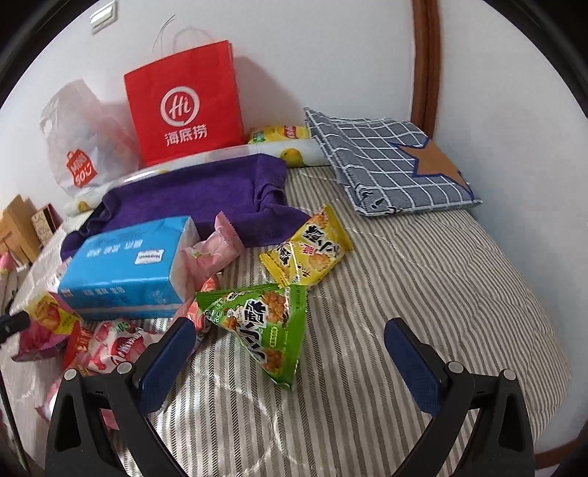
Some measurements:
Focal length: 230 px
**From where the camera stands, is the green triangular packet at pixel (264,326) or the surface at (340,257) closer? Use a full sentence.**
Weighing the green triangular packet at pixel (264,326) against the surface at (340,257) for camera distance, the nearer is the green triangular packet at pixel (264,326).

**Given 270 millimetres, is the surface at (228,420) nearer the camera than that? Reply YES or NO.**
YES

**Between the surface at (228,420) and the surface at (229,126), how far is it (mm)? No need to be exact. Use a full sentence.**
Taking depth into account, the surface at (229,126) and the surface at (228,420) are 452 millimetres apart.

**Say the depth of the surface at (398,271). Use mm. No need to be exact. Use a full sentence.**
The z-distance from the camera to the surface at (398,271) is 214 millimetres.

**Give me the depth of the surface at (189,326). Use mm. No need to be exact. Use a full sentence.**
Measured from the camera, the surface at (189,326) is 97 millimetres away.

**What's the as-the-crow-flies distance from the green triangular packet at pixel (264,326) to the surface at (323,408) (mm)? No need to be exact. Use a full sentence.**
The vector from the green triangular packet at pixel (264,326) to the surface at (323,408) has a length of 72 millimetres.

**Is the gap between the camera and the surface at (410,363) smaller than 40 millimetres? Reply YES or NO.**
NO

